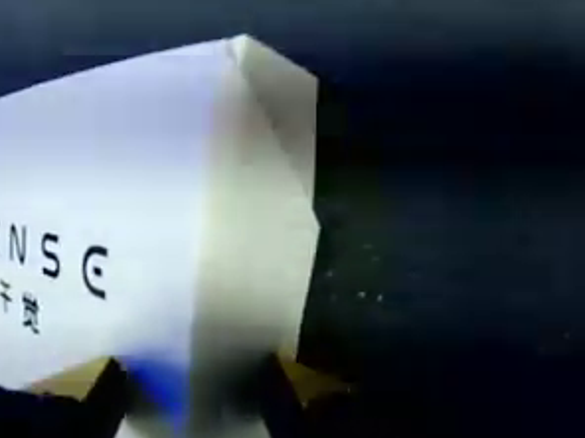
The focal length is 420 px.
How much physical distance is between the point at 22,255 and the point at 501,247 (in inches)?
6.36

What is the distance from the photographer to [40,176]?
12.5cm

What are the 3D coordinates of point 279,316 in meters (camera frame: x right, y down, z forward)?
(-0.003, 0.028, 0.119)

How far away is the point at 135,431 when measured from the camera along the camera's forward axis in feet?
0.348

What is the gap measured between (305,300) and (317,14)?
0.091m

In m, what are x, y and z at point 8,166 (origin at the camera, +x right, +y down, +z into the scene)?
(-0.112, -0.021, 0.136)

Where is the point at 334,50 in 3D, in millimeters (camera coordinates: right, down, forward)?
(15, -51, 121)

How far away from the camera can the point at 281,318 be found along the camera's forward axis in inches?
4.72

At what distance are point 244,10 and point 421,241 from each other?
98mm

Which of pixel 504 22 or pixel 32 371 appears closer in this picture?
pixel 504 22

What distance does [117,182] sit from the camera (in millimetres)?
106

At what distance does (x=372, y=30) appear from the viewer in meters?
0.115

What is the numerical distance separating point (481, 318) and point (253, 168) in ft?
0.246

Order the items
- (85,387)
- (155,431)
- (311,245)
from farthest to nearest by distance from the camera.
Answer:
(311,245) → (155,431) → (85,387)

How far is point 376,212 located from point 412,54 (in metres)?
0.047

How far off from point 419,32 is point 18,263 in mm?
163

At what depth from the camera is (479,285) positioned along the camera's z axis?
0.105 metres

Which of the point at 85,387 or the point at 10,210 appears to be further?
the point at 10,210

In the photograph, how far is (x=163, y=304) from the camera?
0.100 metres

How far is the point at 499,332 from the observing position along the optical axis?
0.103 metres

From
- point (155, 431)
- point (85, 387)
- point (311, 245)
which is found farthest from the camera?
point (311, 245)

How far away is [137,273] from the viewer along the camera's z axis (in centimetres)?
10.3

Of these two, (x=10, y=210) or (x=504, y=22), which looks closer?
(x=504, y=22)
